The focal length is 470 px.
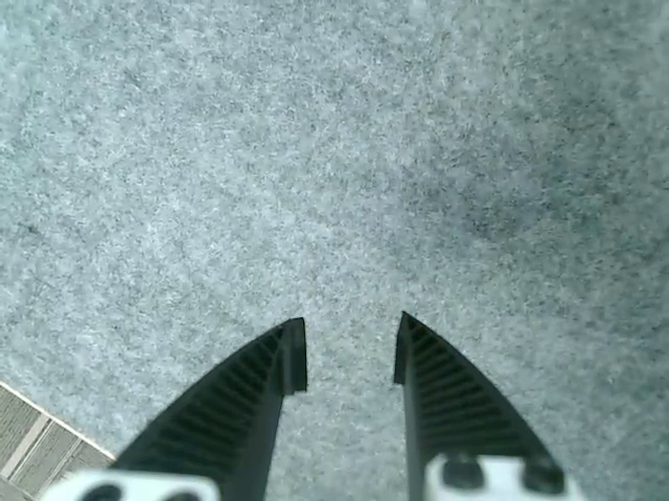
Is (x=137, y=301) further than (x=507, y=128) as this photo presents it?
Yes

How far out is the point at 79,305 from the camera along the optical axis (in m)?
0.215

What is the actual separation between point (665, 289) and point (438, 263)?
9.6 centimetres

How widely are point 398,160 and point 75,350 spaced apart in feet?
0.562

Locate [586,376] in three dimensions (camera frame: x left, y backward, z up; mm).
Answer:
(-114, -212, -56)

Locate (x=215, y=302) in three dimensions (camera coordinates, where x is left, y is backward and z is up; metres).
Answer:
(0.053, -0.212, -0.023)

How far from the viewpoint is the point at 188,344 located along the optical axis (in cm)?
21.8

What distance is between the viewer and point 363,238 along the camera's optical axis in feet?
0.660

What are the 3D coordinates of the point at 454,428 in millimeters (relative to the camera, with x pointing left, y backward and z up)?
(-23, -89, -33)

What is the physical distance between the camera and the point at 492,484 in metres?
0.073

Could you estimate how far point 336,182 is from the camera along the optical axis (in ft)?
0.642

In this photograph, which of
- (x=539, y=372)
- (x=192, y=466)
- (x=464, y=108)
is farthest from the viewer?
(x=539, y=372)

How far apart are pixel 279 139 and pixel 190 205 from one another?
0.048 m

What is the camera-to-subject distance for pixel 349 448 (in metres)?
0.227

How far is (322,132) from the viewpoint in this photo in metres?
0.191

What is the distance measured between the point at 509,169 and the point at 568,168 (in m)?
0.023

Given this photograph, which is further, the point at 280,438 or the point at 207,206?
the point at 280,438

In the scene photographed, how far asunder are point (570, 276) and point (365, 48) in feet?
0.414

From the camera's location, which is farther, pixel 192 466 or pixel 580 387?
pixel 580 387

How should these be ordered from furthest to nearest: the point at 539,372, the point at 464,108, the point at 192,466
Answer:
the point at 539,372, the point at 464,108, the point at 192,466

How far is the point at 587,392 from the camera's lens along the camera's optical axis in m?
0.214

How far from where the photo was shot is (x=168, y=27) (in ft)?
0.603
